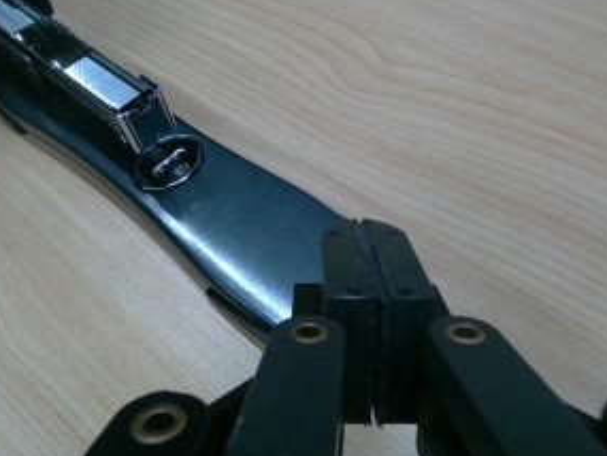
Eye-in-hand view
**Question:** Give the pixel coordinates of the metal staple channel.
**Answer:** (73, 73)

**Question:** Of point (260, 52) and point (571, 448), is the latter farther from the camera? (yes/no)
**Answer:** No

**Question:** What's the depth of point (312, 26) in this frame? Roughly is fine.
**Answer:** Point (312, 26) sits about 24 cm away.

